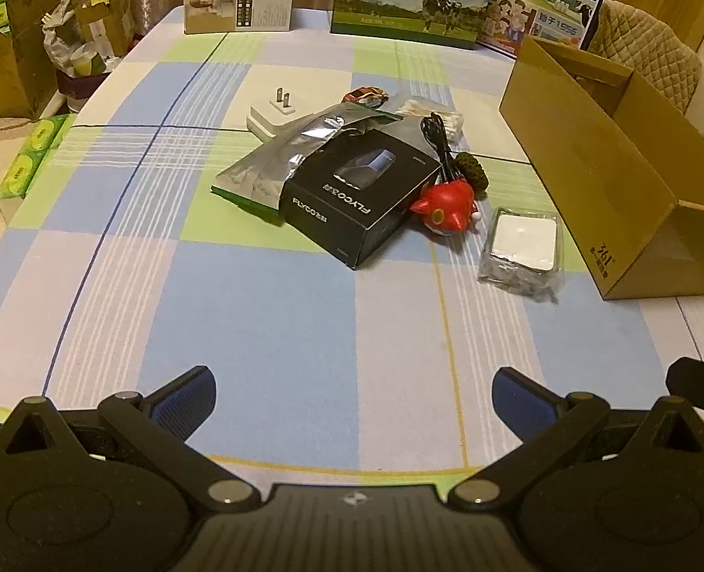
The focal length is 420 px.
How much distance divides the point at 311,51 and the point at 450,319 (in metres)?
0.48

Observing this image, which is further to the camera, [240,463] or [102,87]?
[102,87]

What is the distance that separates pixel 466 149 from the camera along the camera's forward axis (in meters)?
0.47

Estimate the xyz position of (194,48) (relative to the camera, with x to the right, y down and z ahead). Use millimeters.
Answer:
(-242, -359, 539)

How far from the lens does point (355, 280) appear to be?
0.33 meters

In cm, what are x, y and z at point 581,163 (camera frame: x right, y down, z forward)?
(25.0, -13.1, 39.9)

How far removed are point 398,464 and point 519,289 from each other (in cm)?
19.1

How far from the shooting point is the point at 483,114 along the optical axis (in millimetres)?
535

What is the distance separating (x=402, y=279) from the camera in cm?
34.1

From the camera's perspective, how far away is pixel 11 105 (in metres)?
0.79

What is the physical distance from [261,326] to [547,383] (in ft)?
0.73

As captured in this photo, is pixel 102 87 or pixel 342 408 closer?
pixel 342 408

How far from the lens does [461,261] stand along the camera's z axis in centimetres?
36.5

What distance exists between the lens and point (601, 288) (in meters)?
0.36

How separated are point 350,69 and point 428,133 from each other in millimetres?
226

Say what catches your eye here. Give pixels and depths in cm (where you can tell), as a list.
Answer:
- dark pine cone (473, 172): 40.3 cm
- silver foil bag (286, 158): 36.4 cm
- black cable (436, 136)
- black FLYCO box (360, 195): 33.9 cm
- white plug (275, 116): 41.5 cm
- red toy (445, 206): 35.5 cm

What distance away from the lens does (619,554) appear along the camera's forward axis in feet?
0.13
